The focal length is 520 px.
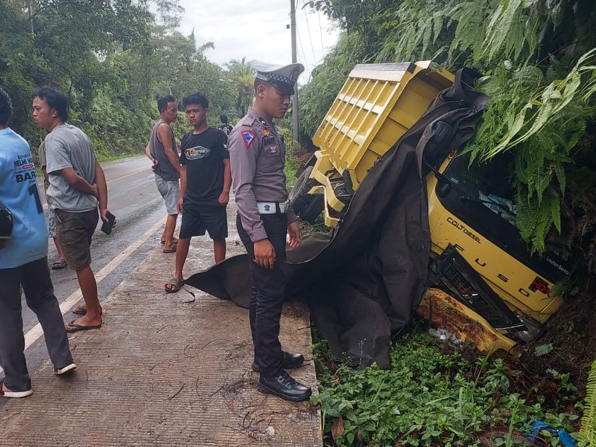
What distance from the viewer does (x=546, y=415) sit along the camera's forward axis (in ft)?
9.51

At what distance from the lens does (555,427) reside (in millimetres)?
2806

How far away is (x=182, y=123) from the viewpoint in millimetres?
43218

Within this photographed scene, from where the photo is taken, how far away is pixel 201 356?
142 inches

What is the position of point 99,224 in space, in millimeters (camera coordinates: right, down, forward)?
(-3377, 13, 8524)

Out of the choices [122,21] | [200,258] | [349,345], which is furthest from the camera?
[122,21]

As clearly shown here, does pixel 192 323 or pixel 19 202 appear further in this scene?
pixel 192 323

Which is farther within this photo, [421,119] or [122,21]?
[122,21]

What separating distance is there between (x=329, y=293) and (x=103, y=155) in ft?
80.1

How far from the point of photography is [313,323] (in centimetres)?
427

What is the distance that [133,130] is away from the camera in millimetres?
32324

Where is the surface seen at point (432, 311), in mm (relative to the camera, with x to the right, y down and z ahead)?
(993, 654, 3920)

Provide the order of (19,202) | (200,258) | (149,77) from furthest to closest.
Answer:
(149,77) → (200,258) → (19,202)

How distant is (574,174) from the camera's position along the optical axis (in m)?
3.39

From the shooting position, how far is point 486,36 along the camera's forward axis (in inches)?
153

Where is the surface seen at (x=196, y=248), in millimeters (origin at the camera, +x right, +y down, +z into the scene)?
(-1322, 324, 6607)

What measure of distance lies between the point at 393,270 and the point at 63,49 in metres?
20.0

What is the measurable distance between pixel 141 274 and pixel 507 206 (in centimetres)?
364

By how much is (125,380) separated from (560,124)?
10.1 ft

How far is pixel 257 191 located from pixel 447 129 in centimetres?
154

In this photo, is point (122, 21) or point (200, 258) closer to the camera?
point (200, 258)

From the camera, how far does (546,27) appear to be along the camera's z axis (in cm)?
370

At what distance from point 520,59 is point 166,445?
367 centimetres
